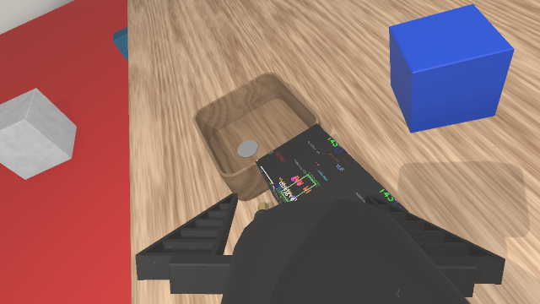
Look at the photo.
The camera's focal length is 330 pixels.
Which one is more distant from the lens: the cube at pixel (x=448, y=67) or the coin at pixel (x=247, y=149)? coin
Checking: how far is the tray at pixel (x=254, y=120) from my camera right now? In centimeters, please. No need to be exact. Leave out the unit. 32
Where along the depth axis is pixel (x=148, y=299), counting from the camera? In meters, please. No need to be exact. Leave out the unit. 0.24
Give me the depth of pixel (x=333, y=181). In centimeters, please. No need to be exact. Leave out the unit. 20
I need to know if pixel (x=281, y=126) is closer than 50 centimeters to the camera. yes
